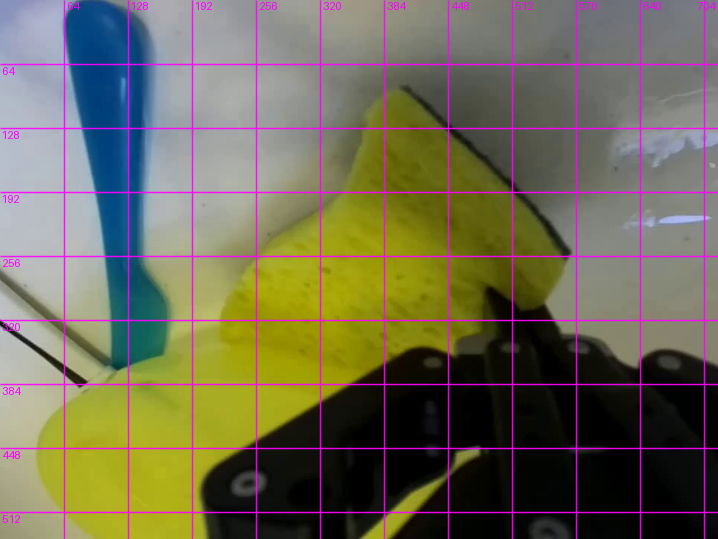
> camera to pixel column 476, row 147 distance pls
17.7 cm
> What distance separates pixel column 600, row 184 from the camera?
17.8 cm
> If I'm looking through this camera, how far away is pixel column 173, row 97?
18.2 cm
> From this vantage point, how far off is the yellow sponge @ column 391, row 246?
17.1 cm
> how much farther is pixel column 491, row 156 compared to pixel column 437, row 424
5.9 cm
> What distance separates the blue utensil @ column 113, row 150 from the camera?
19.0 cm
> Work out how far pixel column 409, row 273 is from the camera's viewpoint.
17.4 cm
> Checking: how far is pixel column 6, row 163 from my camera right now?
20.2 cm
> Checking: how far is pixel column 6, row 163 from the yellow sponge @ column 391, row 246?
13.8 cm
